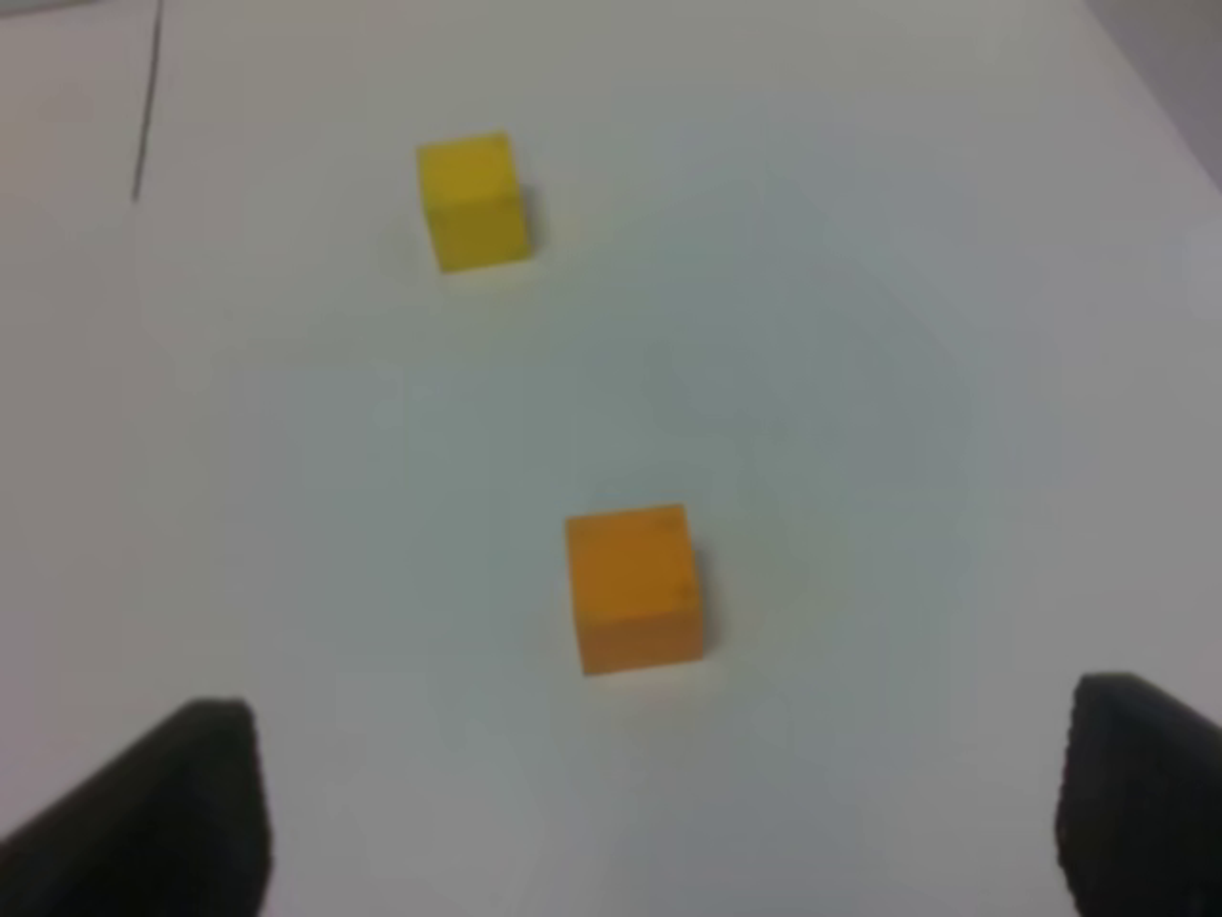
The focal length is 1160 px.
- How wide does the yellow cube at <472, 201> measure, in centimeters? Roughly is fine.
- approximately 3cm
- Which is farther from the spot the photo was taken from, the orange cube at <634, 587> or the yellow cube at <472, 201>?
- the yellow cube
